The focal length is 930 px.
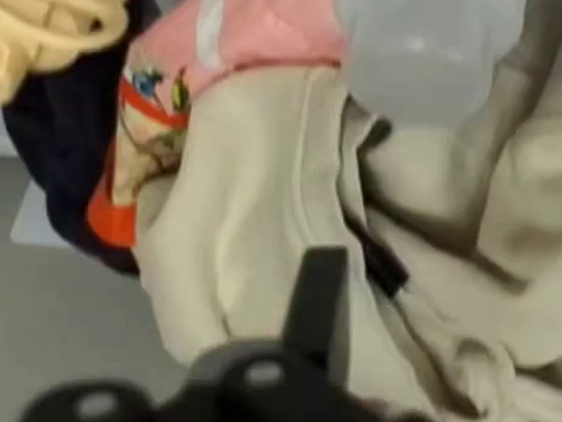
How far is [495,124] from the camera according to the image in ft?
1.382

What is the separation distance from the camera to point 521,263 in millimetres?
402

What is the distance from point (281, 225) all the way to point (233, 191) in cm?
2.7

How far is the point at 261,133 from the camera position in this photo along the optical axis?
0.436 meters

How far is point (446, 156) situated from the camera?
421 millimetres

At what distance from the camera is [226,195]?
0.442 m

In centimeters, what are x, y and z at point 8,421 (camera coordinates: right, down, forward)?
(-27.6, 21.7, 102.8)

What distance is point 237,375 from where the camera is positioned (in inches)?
4.59

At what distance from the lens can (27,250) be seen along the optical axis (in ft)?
3.653

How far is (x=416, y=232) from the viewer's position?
42.9 cm

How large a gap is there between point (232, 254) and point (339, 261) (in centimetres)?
29.7

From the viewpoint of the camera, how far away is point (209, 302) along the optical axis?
0.450 m

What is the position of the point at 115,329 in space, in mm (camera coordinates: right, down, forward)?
(-173, 126, 1043)

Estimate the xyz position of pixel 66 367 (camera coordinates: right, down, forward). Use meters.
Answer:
(-0.221, 0.165, 1.039)
